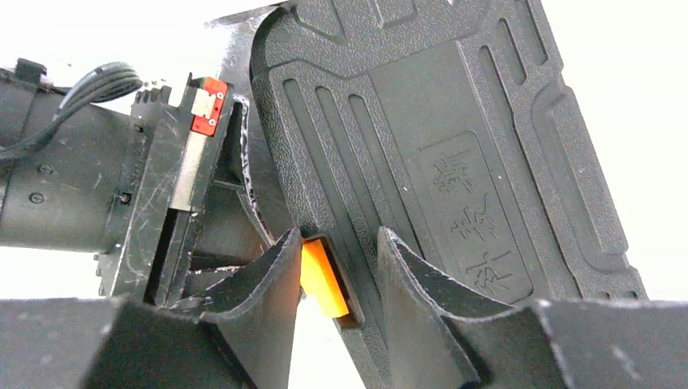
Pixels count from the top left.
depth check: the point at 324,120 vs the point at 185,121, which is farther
point at 324,120
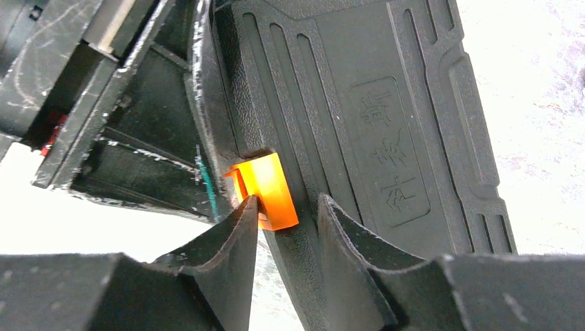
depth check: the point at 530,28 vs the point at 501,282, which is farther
point at 530,28
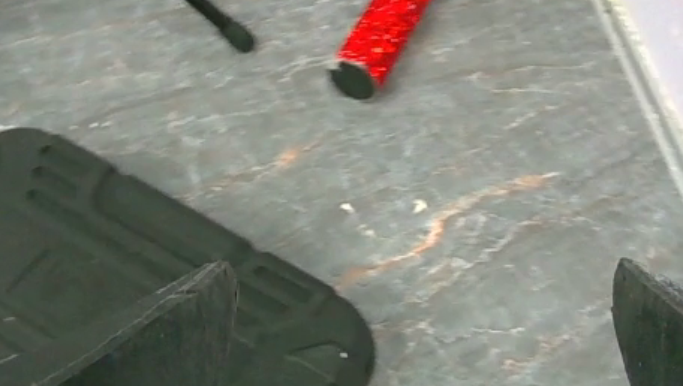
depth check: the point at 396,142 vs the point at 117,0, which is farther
point at 117,0
